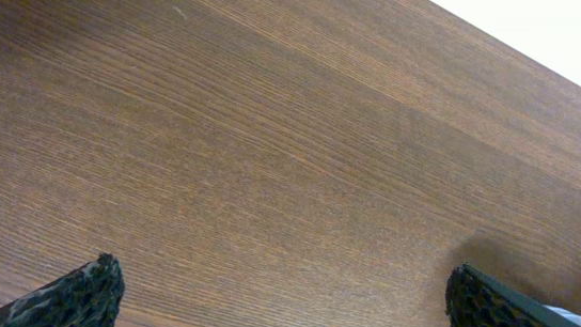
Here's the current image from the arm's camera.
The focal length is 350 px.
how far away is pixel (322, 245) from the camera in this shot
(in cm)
~29.0 cm
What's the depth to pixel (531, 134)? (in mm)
~404 mm
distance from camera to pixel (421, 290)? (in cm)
~30.9 cm
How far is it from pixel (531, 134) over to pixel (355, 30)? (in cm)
~24.5 cm
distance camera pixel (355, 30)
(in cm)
~35.9 cm
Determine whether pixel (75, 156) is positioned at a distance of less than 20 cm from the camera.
No
